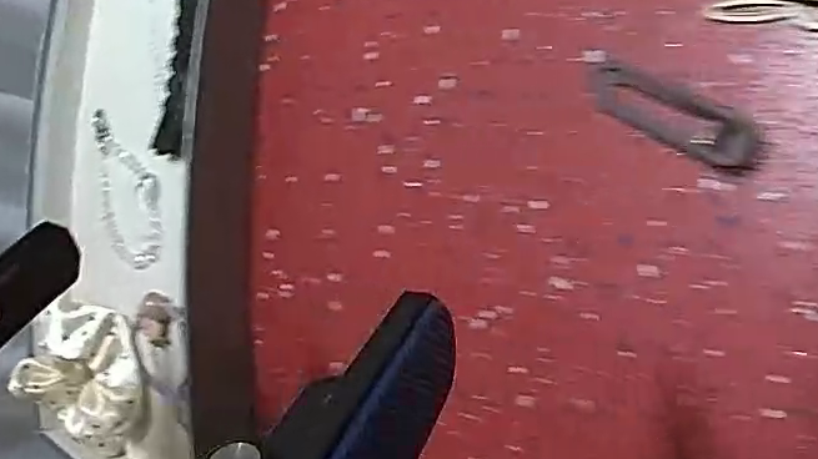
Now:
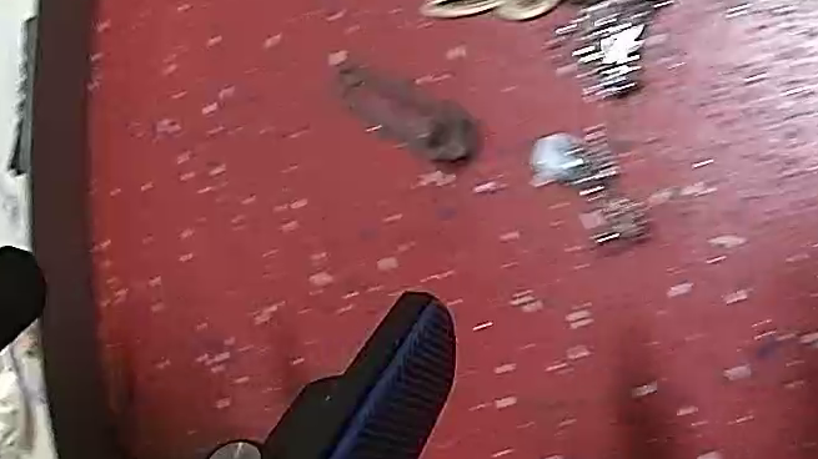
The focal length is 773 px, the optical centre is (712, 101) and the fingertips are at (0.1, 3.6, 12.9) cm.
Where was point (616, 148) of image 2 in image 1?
out of view
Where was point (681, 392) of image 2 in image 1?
out of view
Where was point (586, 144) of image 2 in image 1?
out of view
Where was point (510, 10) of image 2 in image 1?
[800, 21]
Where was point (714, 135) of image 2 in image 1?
out of view
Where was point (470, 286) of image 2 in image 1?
[745, 295]
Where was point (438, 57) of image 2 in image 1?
[717, 63]
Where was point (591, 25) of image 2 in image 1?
out of view
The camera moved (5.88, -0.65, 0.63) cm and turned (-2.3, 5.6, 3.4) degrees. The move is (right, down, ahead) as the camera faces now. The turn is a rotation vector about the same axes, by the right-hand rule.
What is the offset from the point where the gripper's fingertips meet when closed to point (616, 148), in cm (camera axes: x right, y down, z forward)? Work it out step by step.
Same point in image 1: out of view, so can't triangulate
Depth by eye ≈ 19.7 cm
Right of the camera = (x - centre x) * depth / focal length = (616 - 712) * 19.7 / 773 = -2.4 cm
Down from the camera = (y - centre y) * depth / focal length = (148 - 101) * 19.7 / 773 = 1.2 cm
Offset = (right, down, depth) - fingertips = (-2.4, 1.2, 19.7) - (0.1, 3.6, 12.9) = (-2.5, -2.4, 6.8) cm
Between the fingers? no
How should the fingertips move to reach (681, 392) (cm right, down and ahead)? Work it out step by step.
Same point in image 1: out of view, so can't triangulate
Depth by eye ≈ 18.5 cm
Right of the camera ≈ -0.8 cm
Down from the camera ≈ 7.3 cm
Offset = (right, down, depth) - fingertips = (-0.8, 7.3, 18.5) - (0.1, 3.6, 12.9) = (-0.9, 3.7, 5.6) cm
Between the fingers? no
